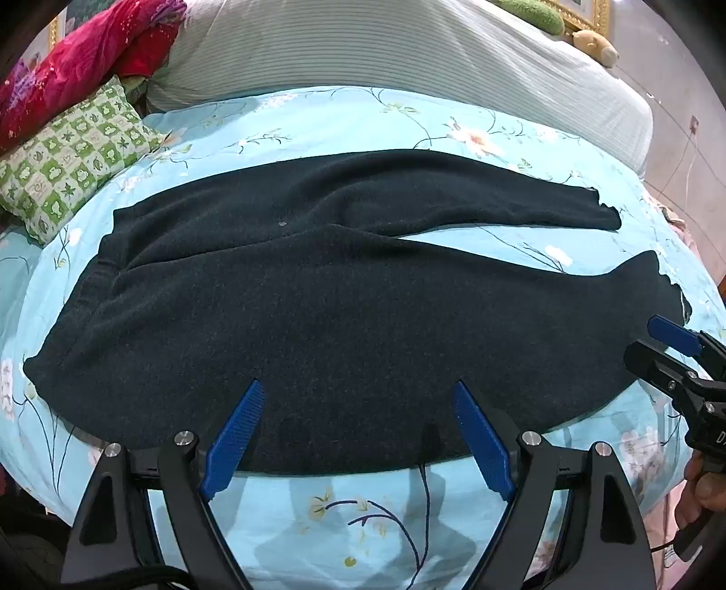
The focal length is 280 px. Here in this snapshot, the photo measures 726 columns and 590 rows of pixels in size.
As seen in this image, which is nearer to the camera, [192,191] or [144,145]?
[192,191]

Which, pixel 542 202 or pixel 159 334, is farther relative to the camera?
pixel 542 202

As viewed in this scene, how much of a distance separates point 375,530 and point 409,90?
0.699m

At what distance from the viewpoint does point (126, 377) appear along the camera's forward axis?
173 mm

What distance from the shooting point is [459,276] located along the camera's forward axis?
22.9 centimetres

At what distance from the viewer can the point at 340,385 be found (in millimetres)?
184

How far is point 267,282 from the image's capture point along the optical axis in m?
0.223

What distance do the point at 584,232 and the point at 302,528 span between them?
496 millimetres

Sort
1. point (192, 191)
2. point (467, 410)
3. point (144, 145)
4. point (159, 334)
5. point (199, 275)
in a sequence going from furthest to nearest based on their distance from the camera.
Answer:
1. point (144, 145)
2. point (192, 191)
3. point (199, 275)
4. point (159, 334)
5. point (467, 410)

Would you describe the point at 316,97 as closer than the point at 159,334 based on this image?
No

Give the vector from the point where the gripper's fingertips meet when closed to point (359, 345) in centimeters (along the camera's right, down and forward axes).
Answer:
(0.1, -0.5, 7.0)

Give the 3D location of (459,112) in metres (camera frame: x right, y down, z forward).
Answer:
(0.207, -0.388, 0.443)

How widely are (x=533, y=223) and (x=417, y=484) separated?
34.2 centimetres

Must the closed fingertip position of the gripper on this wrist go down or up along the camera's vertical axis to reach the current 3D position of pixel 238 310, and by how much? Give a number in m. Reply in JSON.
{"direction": "up", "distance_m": 0.029}

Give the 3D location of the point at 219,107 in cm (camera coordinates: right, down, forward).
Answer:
(-30.6, -43.4, 44.9)

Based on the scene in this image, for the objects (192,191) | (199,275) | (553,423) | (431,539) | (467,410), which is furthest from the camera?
(192,191)

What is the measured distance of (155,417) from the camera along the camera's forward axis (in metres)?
0.159

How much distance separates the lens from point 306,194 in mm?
287

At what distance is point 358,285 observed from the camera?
223 millimetres

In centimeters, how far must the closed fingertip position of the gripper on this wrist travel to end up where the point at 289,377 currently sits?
7.5

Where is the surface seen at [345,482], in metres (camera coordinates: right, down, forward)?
(-0.008, 0.114, 0.153)

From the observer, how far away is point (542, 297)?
221 mm

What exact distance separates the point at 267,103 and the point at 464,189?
436 mm

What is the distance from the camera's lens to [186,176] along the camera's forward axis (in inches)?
13.38

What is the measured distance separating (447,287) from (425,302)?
0.025m

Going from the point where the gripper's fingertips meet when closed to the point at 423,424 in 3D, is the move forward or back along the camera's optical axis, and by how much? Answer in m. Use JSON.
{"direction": "forward", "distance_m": 0.040}

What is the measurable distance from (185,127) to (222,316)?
0.522m
